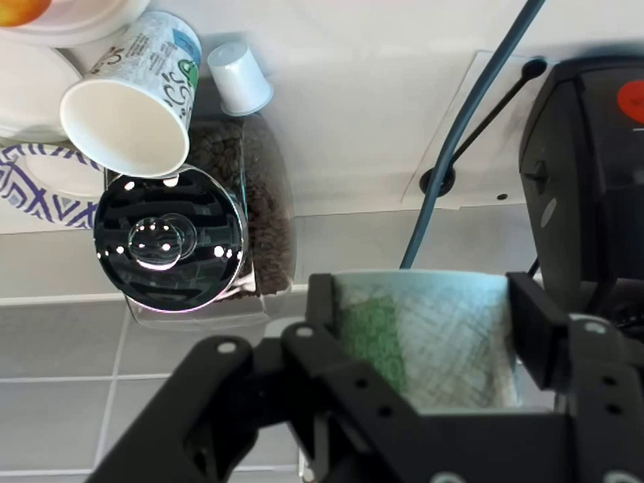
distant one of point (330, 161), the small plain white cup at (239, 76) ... point (330, 161)
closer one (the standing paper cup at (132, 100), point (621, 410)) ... point (621, 410)
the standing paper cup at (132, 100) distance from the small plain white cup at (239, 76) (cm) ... 10
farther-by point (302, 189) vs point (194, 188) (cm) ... 22
